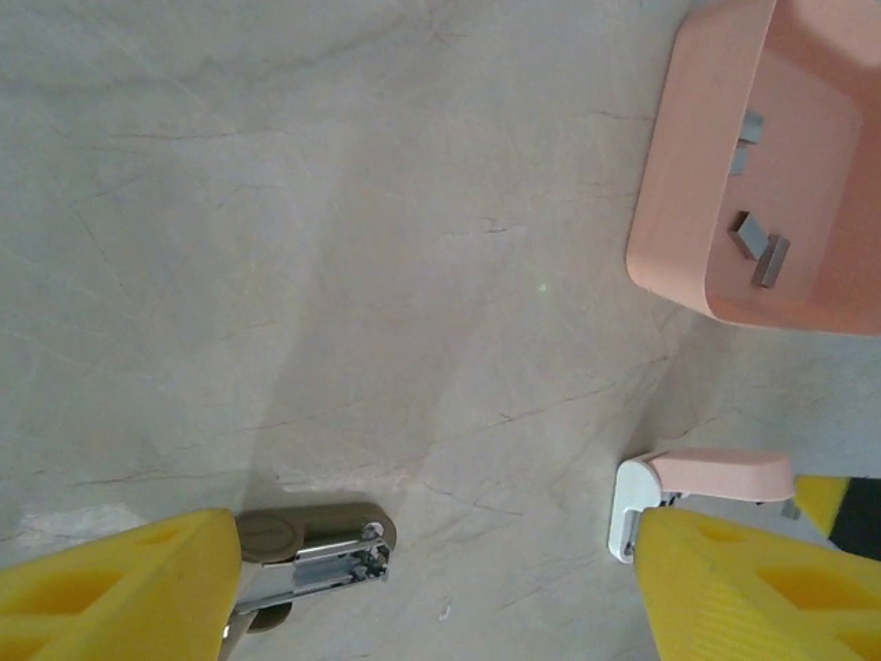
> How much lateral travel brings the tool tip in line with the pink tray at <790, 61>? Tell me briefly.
Looks like 169mm right.
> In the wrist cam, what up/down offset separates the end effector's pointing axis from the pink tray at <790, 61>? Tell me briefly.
77mm up relative to the gripper axis.
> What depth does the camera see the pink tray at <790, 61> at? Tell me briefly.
Maybe 253mm.
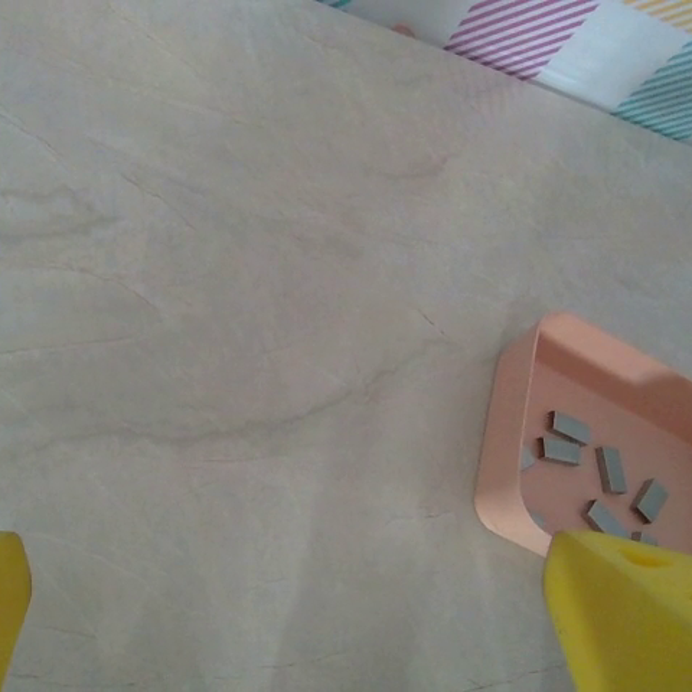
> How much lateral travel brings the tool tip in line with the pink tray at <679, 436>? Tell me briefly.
Looks like 263mm right.
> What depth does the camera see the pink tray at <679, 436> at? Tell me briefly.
Maybe 370mm.
